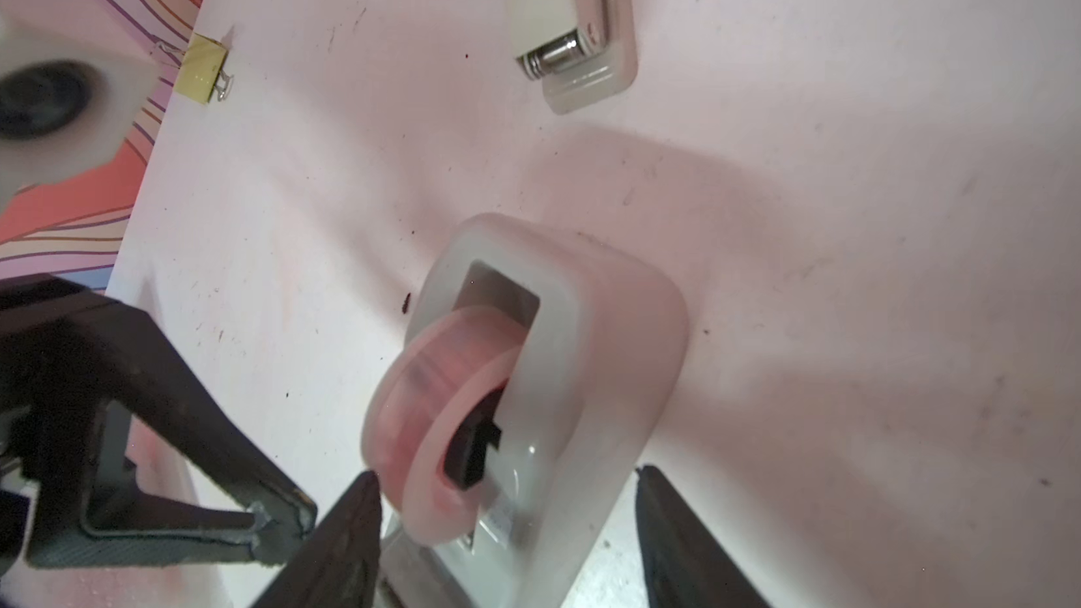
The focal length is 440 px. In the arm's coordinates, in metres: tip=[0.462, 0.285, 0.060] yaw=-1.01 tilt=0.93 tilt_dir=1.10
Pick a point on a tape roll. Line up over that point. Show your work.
Tape roll: at (457, 361)
Spot straight below the gripper: (529, 489)
Offset right in the picture ≈ -0.014 m
Offset up in the picture ≈ 0.025 m
Picture right, in the arm's axes = (cos(yaw), sin(yaw)) = (cos(-1.01), sin(-1.01)) = (0.532, -0.847)
Picture up, in the arm's axes = (-sin(yaw), cos(yaw)) = (0.847, 0.532)
Move = offset right × picture right + offset up × picture up = -0.014 × (0.532, -0.847) + 0.025 × (0.847, 0.532) = (0.014, 0.025) m
Goal = tip + move = (0.462, 0.285) + (0.014, 0.025) = (0.476, 0.310) m
Distance to move = √(0.014² + 0.025²) = 0.029 m
Lined up already (within 0.02 m)? 0.029 ≥ 0.02, so no
